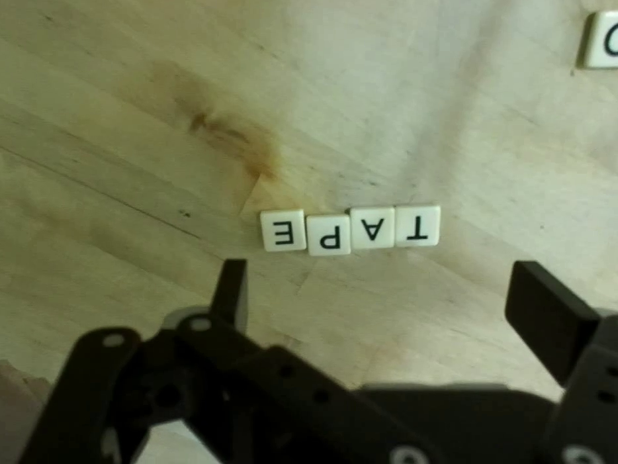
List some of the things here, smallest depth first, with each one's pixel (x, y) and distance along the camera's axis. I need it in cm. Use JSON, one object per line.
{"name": "white letter tile", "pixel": [415, 225], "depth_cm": 20.8}
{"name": "white letter tile", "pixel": [371, 228], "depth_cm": 20.9}
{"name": "white letter tile", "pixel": [327, 235], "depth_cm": 21.1}
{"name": "white letter tile", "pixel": [284, 230], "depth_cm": 21.3}

